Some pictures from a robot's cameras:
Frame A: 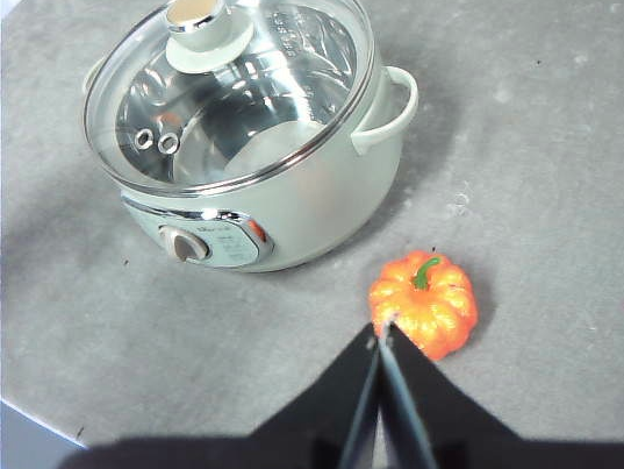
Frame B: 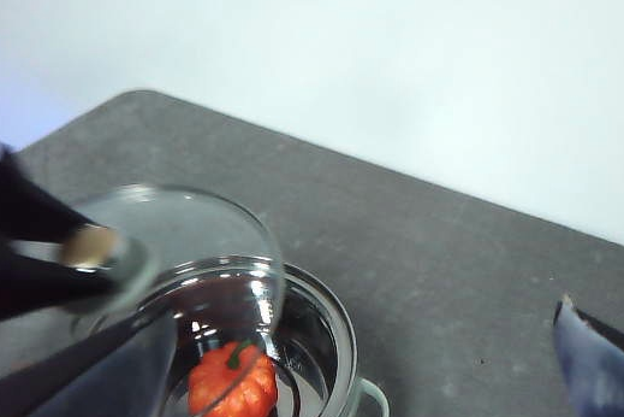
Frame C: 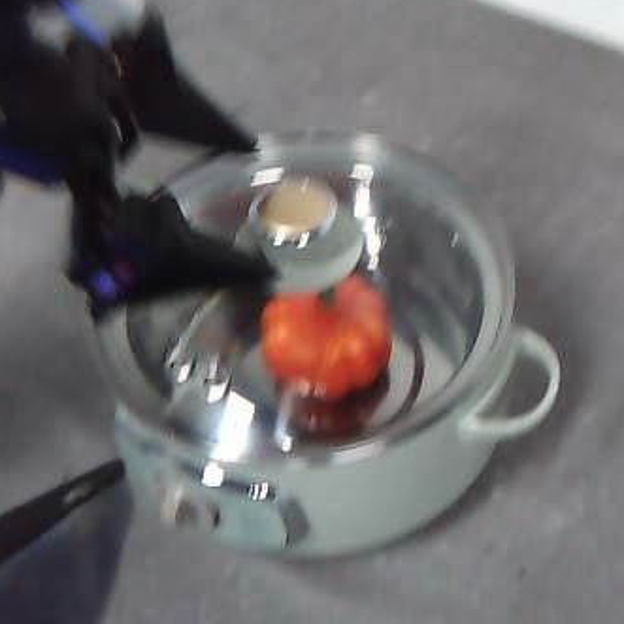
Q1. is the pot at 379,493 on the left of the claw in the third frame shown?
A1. yep

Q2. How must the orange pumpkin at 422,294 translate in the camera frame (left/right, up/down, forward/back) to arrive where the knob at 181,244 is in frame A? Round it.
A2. 18 centimeters left, 4 centimeters up, 2 centimeters forward

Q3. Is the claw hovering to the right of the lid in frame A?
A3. yep

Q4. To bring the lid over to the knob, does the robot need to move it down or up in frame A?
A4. down

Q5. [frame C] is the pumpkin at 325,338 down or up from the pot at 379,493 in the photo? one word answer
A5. up

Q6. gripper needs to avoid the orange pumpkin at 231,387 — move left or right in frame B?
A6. right

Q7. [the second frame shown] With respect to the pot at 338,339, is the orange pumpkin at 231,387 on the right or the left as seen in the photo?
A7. left

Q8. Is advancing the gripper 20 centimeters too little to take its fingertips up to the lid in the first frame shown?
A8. yep

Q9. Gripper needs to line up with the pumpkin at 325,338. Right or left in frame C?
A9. left

